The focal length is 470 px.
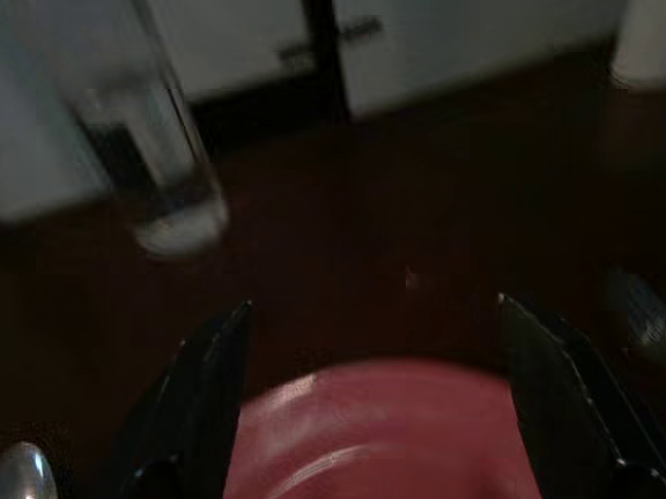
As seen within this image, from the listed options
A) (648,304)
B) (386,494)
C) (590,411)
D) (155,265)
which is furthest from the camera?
(155,265)

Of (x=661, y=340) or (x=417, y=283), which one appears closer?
(x=661, y=340)

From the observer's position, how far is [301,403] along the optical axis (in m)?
0.233

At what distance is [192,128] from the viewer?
1.168 feet

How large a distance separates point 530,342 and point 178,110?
0.313m

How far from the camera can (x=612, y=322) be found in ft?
0.862

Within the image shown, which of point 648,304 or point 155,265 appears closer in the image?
point 648,304

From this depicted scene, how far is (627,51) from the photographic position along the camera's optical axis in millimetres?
474

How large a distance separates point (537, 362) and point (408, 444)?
0.139 metres

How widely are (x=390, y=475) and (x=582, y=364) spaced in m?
0.152

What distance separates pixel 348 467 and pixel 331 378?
0.048m

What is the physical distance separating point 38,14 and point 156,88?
0.075 m

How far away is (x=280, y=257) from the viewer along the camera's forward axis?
1.259 feet

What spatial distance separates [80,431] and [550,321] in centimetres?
27.6

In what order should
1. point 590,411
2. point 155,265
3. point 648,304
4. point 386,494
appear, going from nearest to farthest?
1. point 590,411
2. point 386,494
3. point 648,304
4. point 155,265

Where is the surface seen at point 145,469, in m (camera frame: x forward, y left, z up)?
(0.060, 0.024, -0.028)

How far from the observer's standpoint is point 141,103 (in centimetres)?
31.7

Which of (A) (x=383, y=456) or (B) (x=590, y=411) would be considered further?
(A) (x=383, y=456)

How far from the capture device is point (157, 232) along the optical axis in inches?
14.30

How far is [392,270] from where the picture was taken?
342 mm

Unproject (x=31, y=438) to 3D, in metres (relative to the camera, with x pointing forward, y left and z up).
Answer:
(0.274, 0.176, -0.111)

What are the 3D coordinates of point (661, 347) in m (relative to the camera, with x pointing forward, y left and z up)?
(0.244, -0.172, -0.051)

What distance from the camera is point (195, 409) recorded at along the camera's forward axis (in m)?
0.070
